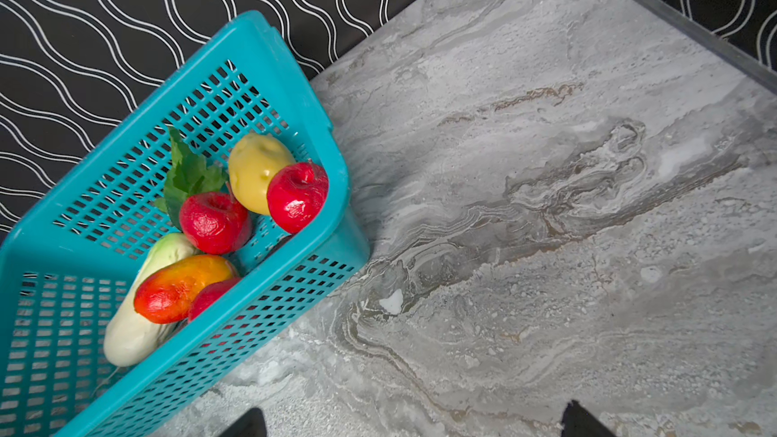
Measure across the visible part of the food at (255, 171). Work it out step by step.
True size: about 6.9 cm
Edge pixels: (240, 202), (273, 137)
Size in pixels = sqrt((273 - 240)^2 + (202 - 137)^2) = 73 px
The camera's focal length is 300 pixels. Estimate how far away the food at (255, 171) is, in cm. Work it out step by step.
Depth = focal length * true size / size in pixels = 300 * 6.9 / 73 = 28.4 cm
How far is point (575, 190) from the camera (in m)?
0.224
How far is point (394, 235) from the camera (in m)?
0.268
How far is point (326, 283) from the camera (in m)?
0.242
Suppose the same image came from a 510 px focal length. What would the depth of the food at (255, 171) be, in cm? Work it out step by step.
Depth = focal length * true size / size in pixels = 510 * 6.9 / 73 = 48.2 cm
